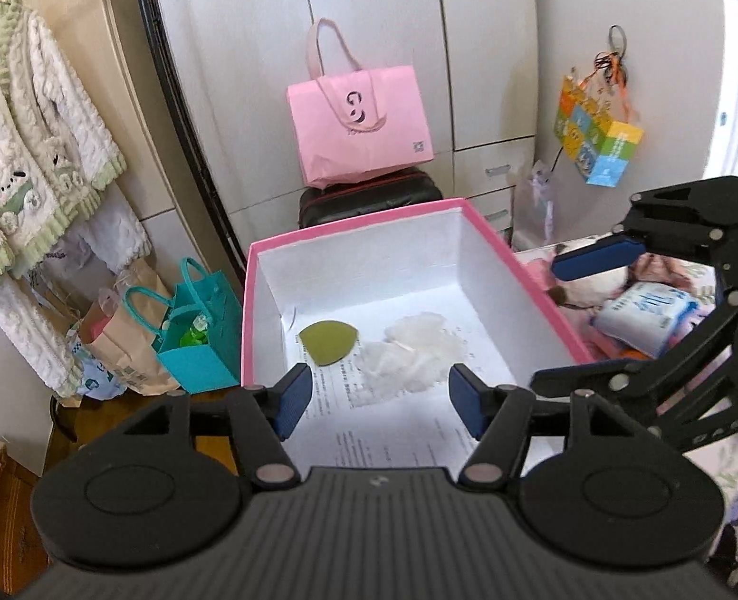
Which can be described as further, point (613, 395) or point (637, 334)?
point (637, 334)

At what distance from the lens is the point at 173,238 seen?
100.9 centimetres

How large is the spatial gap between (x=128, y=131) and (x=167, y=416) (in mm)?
1030

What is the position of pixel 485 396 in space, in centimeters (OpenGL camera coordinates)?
(3.7, -3.1, -10.6)

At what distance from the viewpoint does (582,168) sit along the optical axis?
0.74 metres

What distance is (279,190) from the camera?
91.7 centimetres

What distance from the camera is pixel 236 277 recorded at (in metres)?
1.16

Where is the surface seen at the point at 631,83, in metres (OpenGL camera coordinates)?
(0.637, 0.520, -0.557)

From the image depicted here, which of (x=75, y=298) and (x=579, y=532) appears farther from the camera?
(x=75, y=298)

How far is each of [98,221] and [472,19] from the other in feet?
3.90

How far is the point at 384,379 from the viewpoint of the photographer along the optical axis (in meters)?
0.28

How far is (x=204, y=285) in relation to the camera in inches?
36.49

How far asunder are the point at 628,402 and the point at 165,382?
107.0 cm

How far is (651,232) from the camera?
12.8 cm

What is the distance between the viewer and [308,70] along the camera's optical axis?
2.371ft

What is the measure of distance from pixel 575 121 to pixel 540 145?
33.2 centimetres

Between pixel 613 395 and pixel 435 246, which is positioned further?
pixel 435 246

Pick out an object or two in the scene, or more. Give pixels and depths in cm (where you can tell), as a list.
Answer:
- pink tote bag (359, 128): 75.2 cm
- white fluffy wad (410, 355): 27.6 cm
- pink box (258, 289)
- black case (372, 204)
- tissue pack (653, 313): 25.3 cm
